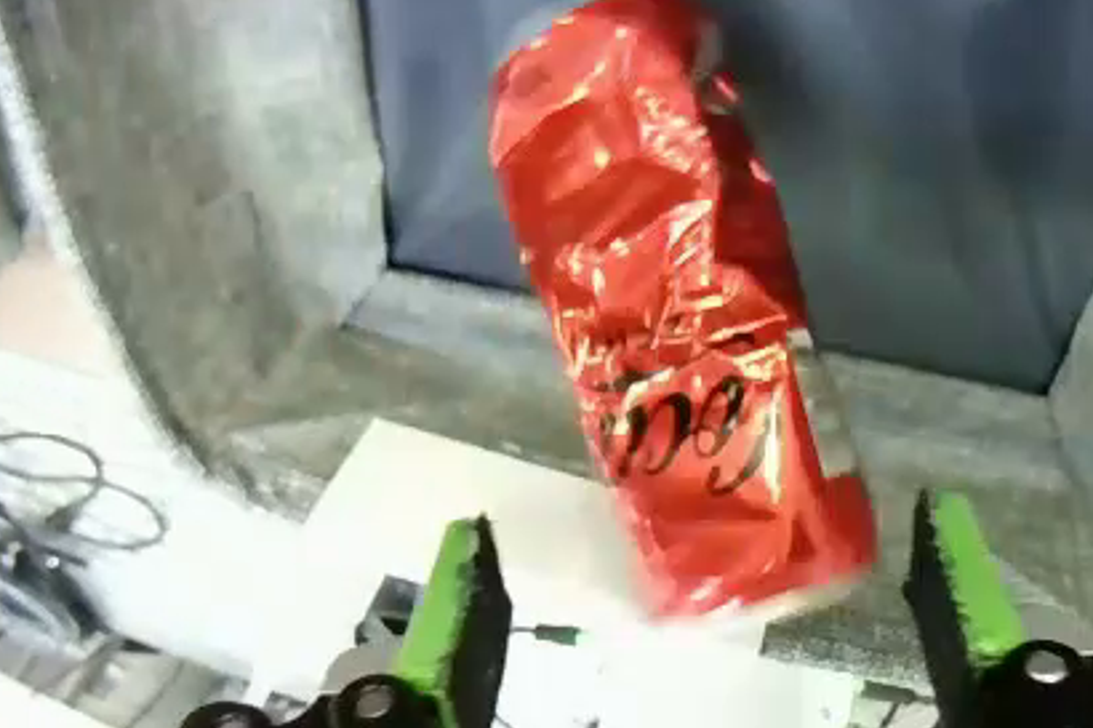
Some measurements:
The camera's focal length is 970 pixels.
Q: How long does the red can measure from end to end? Tell me briefly.
A: I'd say 0.134 m.
Q: Tell me the width of the red can in the real world. Tell me briefly.
A: Approximately 0.055 m.
